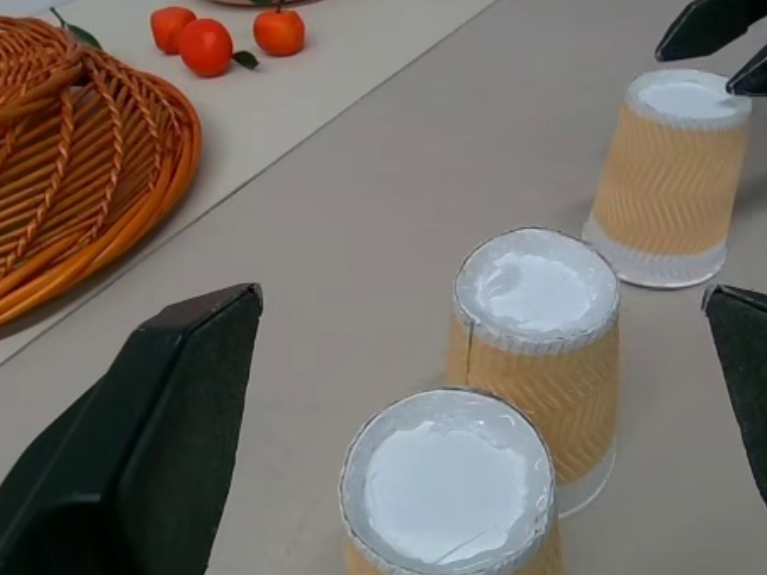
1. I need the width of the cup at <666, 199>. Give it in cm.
5.7 centimetres.
